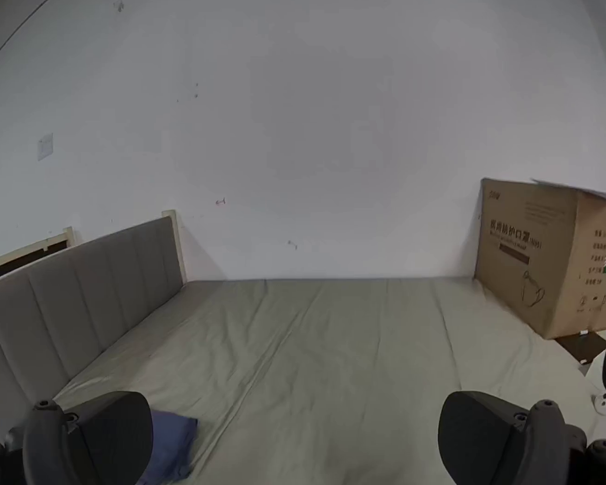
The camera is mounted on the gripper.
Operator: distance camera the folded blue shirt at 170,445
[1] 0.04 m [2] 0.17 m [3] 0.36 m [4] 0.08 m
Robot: 3
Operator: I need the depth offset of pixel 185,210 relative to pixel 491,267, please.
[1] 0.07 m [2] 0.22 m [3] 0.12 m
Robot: 2
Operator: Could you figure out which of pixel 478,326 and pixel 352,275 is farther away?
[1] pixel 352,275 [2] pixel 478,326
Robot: 1
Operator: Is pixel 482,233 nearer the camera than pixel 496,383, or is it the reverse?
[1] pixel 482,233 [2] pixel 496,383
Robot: 2
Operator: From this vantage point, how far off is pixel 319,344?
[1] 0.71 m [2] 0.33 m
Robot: 1
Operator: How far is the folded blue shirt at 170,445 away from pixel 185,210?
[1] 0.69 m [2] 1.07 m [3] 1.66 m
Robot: 2
